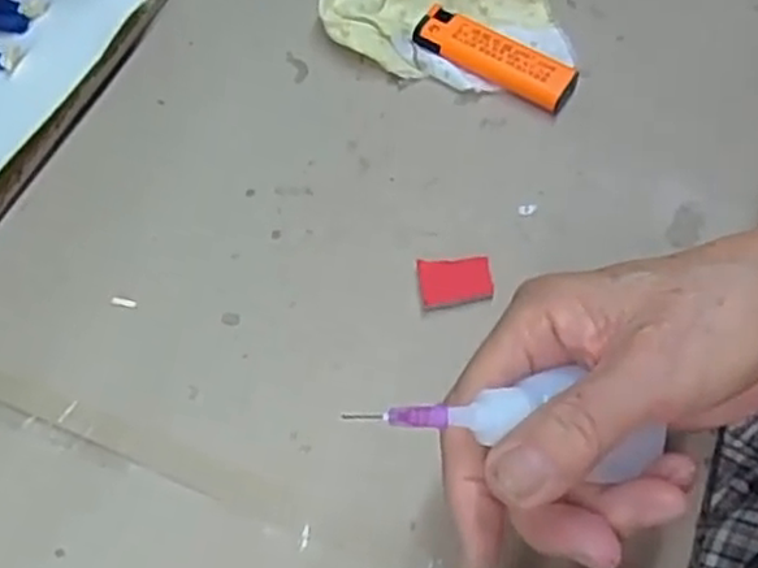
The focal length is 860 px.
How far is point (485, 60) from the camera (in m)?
0.406
